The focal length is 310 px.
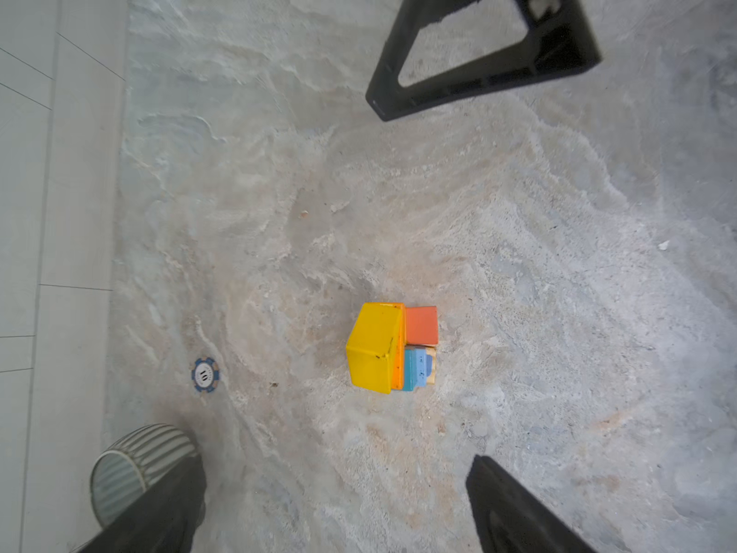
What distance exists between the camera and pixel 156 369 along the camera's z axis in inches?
14.42

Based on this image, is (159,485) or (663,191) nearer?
(159,485)

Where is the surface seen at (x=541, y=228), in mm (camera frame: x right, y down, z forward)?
(143, -36, 278)

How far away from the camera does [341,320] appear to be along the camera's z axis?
1.025 feet

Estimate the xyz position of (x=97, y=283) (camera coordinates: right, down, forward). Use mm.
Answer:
(-392, 9, 409)

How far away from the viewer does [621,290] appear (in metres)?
0.260

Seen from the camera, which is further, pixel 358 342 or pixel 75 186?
pixel 75 186

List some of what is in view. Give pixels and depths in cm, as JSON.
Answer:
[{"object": "wood block tower", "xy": [391, 347], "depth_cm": 22.1}, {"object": "desk", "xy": [530, 240], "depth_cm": 28.0}]

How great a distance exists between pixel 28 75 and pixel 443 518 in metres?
0.656

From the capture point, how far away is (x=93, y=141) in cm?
41.6

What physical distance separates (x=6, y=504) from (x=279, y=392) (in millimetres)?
355

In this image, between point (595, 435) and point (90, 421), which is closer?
point (595, 435)

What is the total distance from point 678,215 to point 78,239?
642 millimetres

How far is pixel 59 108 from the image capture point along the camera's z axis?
381mm

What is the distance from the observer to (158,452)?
28.1 cm

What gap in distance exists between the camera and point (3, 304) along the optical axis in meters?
0.316

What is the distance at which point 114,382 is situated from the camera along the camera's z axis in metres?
0.383

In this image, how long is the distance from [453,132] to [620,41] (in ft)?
0.437
